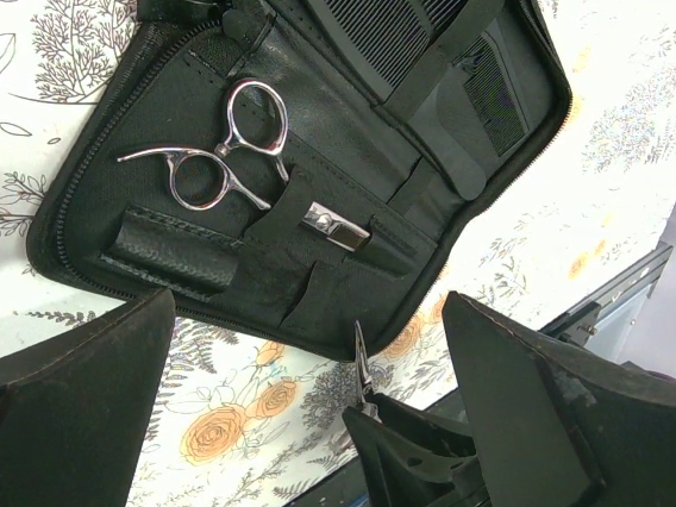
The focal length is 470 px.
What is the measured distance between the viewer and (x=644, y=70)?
1.285 ft

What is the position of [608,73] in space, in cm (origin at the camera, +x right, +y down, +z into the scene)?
(20.3, -13.6, 35.6)

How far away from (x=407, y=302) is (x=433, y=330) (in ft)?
0.24

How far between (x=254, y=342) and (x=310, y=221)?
0.08m

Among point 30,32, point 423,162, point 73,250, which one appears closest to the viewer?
point 30,32

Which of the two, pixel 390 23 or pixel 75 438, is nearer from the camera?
pixel 75 438

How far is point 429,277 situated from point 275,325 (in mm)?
114

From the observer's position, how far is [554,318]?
1.709 feet

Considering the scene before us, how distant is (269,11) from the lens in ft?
0.54

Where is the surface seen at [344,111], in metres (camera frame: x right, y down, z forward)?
(0.003, -0.063, 0.206)

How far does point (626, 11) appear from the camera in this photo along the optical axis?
333 millimetres

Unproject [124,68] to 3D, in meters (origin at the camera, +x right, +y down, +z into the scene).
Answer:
(-0.069, -0.059, 0.144)

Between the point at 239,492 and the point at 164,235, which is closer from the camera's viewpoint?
the point at 164,235

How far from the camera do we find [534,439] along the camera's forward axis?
93mm

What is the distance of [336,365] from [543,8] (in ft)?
0.82

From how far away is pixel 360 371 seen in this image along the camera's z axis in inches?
12.04

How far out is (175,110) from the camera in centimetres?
15.9

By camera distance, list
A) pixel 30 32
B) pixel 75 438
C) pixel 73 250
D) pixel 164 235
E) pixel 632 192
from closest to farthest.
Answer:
pixel 75 438
pixel 30 32
pixel 73 250
pixel 164 235
pixel 632 192

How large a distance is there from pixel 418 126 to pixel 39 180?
16.6cm

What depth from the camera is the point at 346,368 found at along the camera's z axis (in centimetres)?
31.2

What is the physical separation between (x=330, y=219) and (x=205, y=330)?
80mm

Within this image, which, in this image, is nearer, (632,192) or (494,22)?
(494,22)

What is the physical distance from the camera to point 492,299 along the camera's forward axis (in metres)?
0.40
